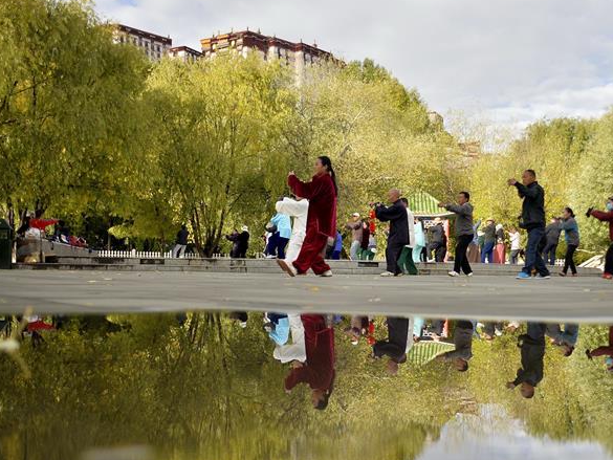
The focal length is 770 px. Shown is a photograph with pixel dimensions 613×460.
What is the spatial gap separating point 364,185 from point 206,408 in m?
41.0

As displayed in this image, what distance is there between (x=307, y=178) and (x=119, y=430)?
1496 inches

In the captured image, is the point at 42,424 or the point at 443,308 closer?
the point at 42,424

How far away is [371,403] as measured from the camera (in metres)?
2.11

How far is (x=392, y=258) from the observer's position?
717 inches

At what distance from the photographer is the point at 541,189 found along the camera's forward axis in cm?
1675

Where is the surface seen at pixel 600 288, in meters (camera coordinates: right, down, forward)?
(4.12, 0.82, 10.58)

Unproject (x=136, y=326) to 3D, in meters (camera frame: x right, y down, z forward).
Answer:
(-0.96, 0.54, 4.35)

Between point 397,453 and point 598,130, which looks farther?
point 598,130

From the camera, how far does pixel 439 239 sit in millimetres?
30962

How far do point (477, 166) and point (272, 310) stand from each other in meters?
51.3

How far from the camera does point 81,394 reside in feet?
7.41

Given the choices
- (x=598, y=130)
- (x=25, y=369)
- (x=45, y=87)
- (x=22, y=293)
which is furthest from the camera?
(x=598, y=130)

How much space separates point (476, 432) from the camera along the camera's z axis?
1797 millimetres

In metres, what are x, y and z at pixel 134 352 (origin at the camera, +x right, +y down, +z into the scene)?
(-0.72, 0.51, 3.24)

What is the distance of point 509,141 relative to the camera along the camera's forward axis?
182ft

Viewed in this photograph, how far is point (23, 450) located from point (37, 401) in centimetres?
52

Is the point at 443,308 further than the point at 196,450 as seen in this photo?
Yes

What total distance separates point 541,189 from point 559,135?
45.6 m

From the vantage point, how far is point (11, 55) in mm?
20163

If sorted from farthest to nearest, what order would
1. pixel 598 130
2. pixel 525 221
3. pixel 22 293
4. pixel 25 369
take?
1. pixel 598 130
2. pixel 525 221
3. pixel 22 293
4. pixel 25 369

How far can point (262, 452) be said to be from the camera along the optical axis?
62.4 inches

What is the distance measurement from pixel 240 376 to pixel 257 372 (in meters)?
0.11
